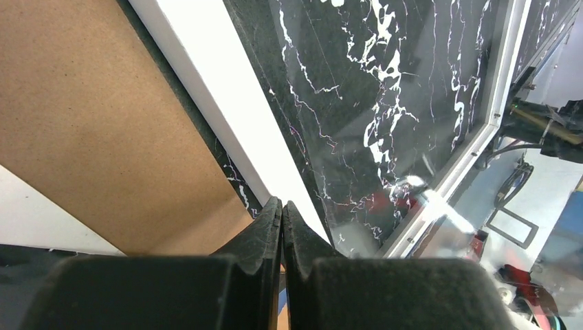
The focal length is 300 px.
the spot at (308, 32) range from camera (cm) ... 15
the board at (89, 124) camera range (cm) ... 10
Distance (the spot at (210, 182), the board at (89, 124)) (cm) ... 6
